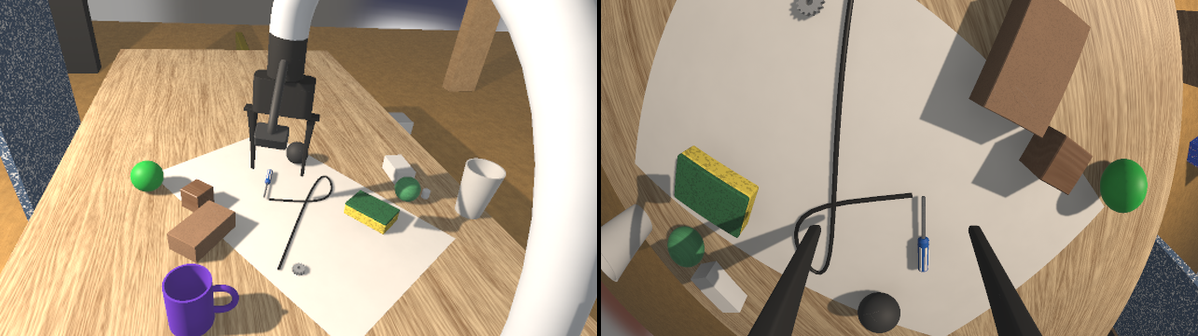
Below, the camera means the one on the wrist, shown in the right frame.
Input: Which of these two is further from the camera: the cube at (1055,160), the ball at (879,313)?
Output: the ball
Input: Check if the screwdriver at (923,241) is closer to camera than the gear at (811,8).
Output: nope
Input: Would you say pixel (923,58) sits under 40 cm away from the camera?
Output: yep
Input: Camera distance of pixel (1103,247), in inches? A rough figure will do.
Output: 13 in
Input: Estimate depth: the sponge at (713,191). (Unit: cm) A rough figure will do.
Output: 21 cm
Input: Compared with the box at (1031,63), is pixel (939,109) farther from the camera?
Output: yep
